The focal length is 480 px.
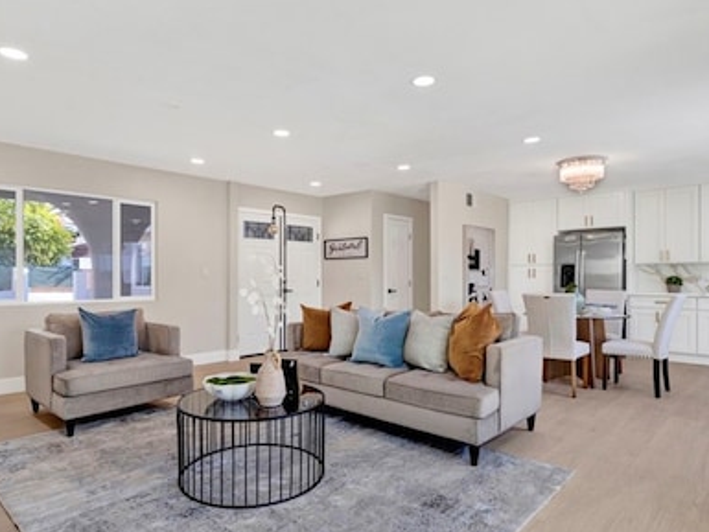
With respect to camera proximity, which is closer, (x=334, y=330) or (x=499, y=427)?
(x=499, y=427)

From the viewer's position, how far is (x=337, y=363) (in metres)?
3.76

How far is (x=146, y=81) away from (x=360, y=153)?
2.30 m

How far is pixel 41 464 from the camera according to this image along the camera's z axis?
278cm

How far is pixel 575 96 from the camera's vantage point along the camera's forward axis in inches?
135

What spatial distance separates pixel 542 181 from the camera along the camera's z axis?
6.36m

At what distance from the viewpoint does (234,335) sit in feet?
20.8

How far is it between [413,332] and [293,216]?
13.1 ft

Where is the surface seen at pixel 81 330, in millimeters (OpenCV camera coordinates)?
(-2341, 560, 4001)

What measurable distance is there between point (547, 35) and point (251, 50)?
161 cm

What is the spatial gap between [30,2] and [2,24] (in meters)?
0.33

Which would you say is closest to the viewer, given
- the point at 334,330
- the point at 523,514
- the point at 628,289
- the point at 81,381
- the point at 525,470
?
the point at 523,514

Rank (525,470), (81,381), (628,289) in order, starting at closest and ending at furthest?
1. (525,470)
2. (81,381)
3. (628,289)

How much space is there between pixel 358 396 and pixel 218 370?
286cm

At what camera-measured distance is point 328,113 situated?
3.75 m

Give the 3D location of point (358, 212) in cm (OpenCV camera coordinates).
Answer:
(4, -78, 711)

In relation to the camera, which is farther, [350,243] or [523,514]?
[350,243]

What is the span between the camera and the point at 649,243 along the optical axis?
21.9ft

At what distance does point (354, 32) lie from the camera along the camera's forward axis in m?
2.52

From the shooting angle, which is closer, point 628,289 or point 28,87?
point 28,87

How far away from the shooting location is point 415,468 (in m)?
2.77

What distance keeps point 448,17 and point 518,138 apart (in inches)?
91.4

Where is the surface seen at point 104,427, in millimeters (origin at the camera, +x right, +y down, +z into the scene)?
(-1875, 1217, 3466)
